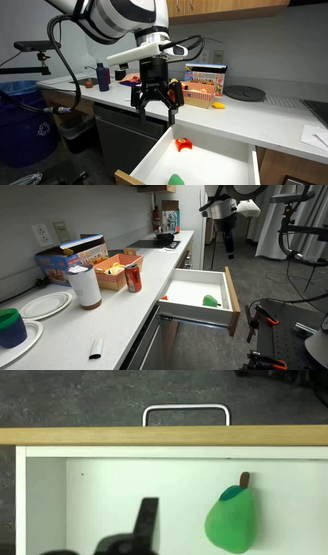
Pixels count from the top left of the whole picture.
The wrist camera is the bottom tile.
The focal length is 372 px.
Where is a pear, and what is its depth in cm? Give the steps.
Pixel: (233, 522)
Edge pixels: (230, 486), (230, 552)
Apparent span = 552 - 486 = 66 px
Actual span ~ 7.4 cm
Depth = focal length * actual span / apparent span = 372 * 7.4 / 66 = 41.7 cm
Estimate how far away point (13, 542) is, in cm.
137.4
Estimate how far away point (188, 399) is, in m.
1.212
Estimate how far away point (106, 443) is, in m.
0.394
